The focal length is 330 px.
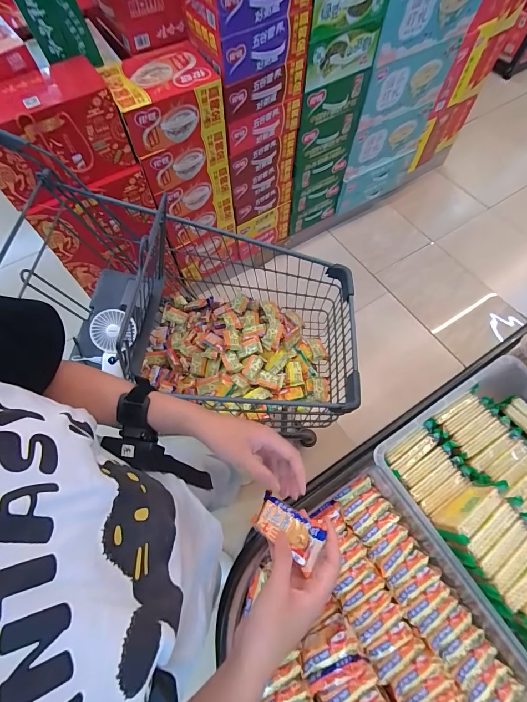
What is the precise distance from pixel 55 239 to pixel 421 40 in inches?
54.37

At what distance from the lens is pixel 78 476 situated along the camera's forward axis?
0.234 m

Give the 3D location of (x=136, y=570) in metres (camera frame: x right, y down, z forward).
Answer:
(-0.099, 0.170, 0.264)

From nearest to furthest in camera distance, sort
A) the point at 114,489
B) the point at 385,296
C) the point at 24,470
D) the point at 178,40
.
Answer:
the point at 24,470 < the point at 114,489 < the point at 178,40 < the point at 385,296

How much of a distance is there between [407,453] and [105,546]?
44.0 centimetres

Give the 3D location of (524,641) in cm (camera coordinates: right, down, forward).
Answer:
(31.1, 34.5, 42.5)

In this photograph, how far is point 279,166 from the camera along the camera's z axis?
3.979 ft

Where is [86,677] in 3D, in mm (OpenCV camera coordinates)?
(-95, 174, 183)

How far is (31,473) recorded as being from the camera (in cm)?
20.5

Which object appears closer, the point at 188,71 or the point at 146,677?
the point at 146,677

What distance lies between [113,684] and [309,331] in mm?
892

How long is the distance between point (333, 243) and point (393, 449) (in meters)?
1.345

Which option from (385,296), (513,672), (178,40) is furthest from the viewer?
(385,296)

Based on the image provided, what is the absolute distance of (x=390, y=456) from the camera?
0.524 metres

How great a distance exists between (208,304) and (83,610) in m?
0.863

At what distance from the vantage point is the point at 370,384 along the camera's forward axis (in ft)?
4.796

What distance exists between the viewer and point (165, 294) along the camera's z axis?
1.039 meters

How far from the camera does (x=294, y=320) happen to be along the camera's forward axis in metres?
1.010

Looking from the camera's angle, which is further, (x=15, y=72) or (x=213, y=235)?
(x=213, y=235)

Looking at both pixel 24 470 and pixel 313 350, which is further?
pixel 313 350

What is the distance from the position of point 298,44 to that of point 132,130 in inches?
20.46

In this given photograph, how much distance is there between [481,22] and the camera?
1284mm

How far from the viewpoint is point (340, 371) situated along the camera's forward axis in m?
0.816
